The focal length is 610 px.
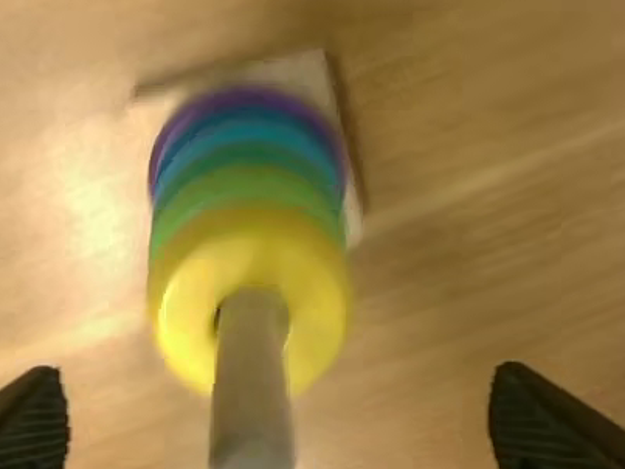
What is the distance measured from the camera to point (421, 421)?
1.098 feet

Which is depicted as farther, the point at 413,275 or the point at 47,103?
the point at 413,275

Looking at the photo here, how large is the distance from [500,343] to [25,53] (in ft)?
0.87

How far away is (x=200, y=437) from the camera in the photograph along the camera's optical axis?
0.32 m

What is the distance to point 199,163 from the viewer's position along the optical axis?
17.1 centimetres

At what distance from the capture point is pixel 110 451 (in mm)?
321

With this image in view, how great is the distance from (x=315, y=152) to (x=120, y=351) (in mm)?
164

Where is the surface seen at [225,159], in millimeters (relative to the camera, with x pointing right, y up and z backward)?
(-24, 21, -167)

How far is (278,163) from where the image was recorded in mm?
166

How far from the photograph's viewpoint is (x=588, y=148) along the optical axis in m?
0.28

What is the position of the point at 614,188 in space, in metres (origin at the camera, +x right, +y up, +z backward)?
(0.142, 0.022, -0.295)

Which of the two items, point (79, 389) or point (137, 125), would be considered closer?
point (137, 125)

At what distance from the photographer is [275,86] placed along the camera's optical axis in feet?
0.76

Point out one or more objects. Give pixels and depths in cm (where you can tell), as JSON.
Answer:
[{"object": "purple ring", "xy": [242, 98]}, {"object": "yellow ring", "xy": [182, 306]}, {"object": "peg", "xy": [252, 410], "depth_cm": 10.1}]

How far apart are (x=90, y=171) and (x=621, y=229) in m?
0.25

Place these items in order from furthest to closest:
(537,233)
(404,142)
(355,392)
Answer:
(355,392) > (537,233) > (404,142)

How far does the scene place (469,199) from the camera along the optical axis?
288 mm

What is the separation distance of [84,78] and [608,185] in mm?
244
